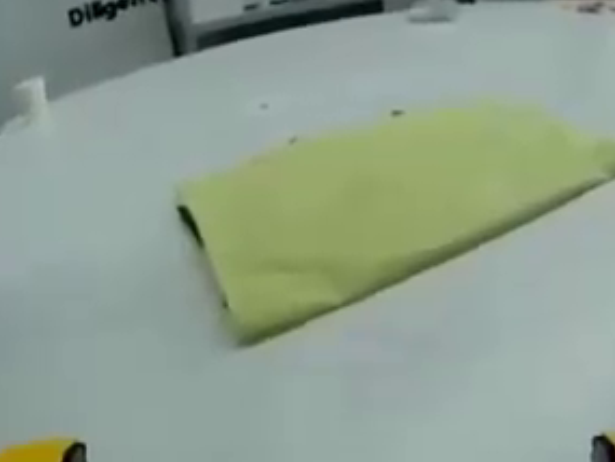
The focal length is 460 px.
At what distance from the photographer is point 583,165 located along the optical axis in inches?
13.37

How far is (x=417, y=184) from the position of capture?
1.127 ft

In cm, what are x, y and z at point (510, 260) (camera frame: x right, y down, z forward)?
(12.4, 1.8, 26.1)

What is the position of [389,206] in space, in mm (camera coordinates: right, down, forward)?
(58, -18, 324)

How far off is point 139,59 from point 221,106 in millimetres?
2213

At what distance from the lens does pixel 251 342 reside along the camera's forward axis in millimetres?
241

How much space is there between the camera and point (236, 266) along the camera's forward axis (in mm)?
284

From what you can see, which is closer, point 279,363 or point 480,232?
point 279,363

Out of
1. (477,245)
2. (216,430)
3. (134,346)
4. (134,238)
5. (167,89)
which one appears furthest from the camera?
(167,89)

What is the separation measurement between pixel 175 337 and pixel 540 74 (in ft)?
1.95

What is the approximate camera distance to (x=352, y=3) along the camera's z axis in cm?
236.1

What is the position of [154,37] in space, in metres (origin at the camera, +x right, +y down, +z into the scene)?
(-0.923, -1.133, 2.438)

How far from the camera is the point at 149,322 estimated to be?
0.27m

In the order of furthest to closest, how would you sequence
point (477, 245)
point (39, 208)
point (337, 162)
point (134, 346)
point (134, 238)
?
point (39, 208)
point (337, 162)
point (134, 238)
point (477, 245)
point (134, 346)

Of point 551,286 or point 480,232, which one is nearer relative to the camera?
point 551,286

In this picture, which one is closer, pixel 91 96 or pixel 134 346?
pixel 134 346

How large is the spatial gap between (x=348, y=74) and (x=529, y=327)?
0.53m

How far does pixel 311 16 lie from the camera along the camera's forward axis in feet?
8.29

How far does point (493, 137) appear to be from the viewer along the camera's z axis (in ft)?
1.31

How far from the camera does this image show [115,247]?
34.5 centimetres

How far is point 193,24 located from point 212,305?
206.4 cm

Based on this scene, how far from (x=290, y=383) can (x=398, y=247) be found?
0.377 ft

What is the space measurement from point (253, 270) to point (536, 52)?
26.63 inches
